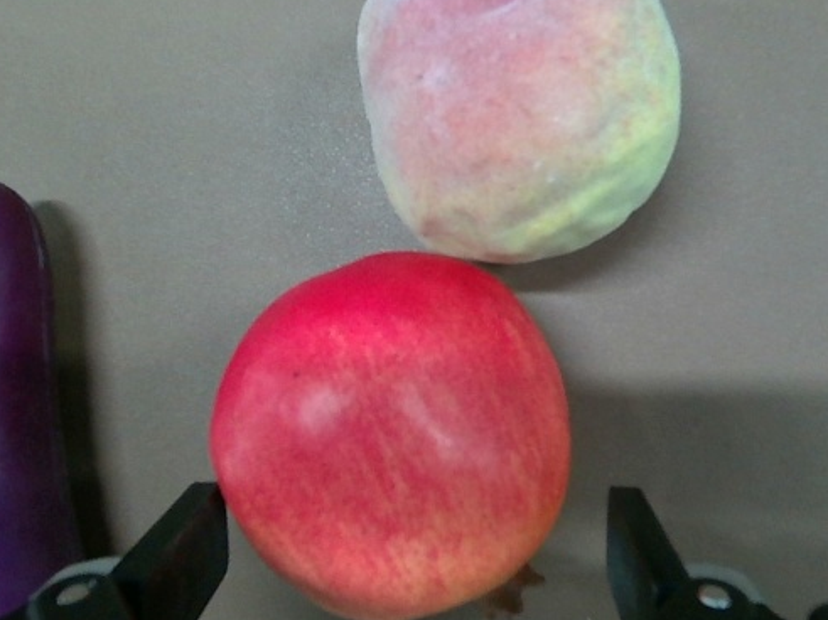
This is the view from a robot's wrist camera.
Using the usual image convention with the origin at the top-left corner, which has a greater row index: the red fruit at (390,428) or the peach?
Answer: the red fruit
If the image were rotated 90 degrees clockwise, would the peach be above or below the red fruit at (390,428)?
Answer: below
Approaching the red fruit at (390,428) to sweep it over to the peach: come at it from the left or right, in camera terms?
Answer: left
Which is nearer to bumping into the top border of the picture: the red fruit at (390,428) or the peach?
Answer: the peach
